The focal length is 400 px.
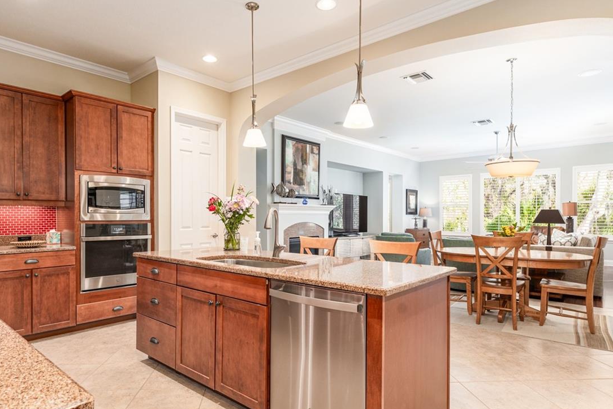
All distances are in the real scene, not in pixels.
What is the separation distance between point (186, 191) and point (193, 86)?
1.23 m

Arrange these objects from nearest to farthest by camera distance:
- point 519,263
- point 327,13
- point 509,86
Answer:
point 327,13, point 519,263, point 509,86

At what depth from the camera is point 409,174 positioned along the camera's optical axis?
11059 millimetres

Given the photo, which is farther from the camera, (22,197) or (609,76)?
(609,76)

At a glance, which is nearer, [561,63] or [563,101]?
[561,63]

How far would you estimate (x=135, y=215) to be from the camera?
416 centimetres

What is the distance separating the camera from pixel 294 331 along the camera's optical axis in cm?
196

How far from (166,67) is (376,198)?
6.55 metres

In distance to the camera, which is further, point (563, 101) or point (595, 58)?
point (563, 101)

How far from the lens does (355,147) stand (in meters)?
8.90

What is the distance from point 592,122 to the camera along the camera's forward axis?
741 centimetres

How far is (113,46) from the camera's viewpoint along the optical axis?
13.0 feet

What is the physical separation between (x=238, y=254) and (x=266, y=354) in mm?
1010

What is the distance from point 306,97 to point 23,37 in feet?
9.31

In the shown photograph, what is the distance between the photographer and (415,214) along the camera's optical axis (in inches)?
434

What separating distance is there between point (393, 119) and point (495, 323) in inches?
150

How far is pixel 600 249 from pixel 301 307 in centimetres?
388

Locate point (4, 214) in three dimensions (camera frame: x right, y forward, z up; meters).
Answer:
(-3.05, 3.85, -0.10)

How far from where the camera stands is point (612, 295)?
5.81 m

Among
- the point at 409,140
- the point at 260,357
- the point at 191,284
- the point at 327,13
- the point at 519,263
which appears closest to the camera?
the point at 260,357

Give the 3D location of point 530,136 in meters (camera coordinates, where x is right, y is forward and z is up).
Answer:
(4.66, 8.58, 1.39)

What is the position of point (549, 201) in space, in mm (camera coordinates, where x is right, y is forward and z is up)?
(5646, 9565, 38)

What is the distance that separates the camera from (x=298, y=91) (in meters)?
4.38
